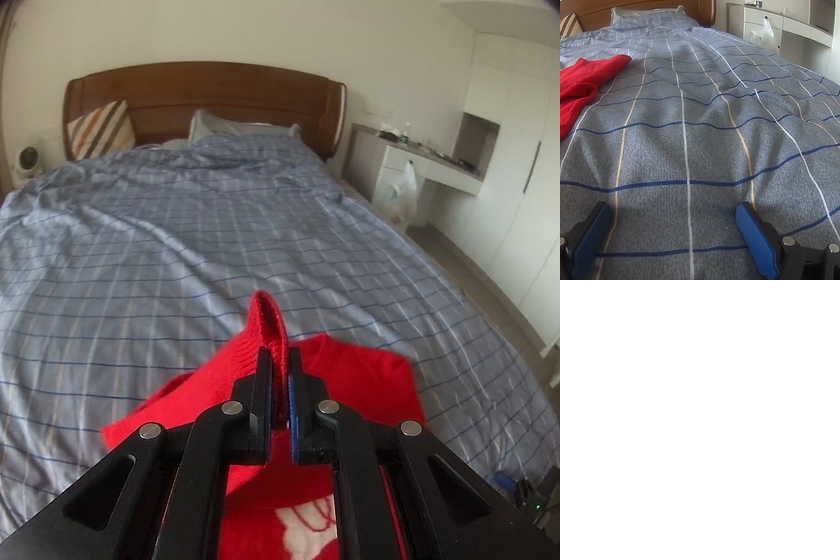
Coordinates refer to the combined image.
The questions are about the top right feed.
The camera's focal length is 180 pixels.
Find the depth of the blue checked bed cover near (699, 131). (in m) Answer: I'd estimate 0.133 m.
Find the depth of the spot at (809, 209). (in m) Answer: I'd estimate 0.091 m.
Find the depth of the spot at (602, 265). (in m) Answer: I'd estimate 0.061 m.
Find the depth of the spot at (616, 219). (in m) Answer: I'd estimate 0.082 m.
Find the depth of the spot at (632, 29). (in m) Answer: I'd estimate 1.060 m.
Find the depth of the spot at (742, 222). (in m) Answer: I'd estimate 0.084 m.
